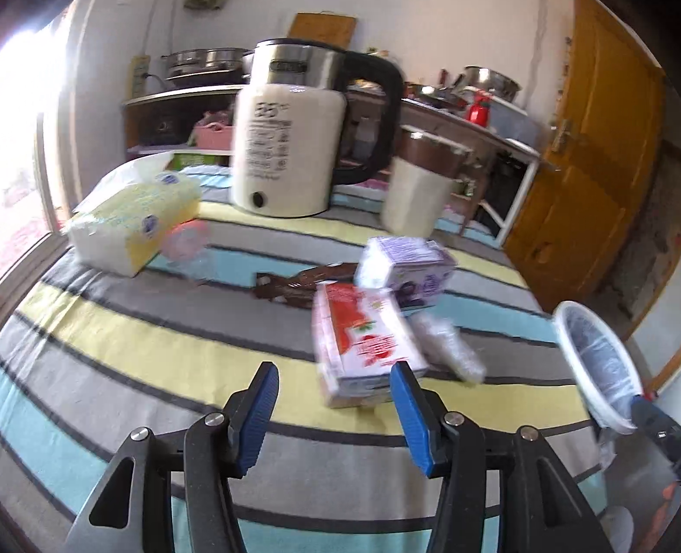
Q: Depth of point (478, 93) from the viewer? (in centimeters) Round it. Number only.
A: 71
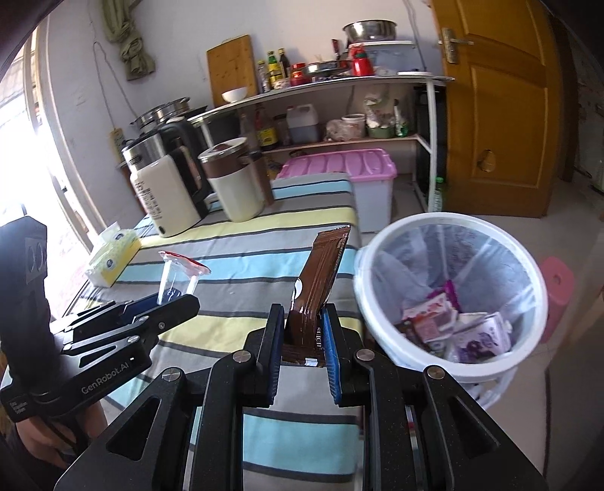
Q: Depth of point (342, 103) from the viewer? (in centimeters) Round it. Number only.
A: 111
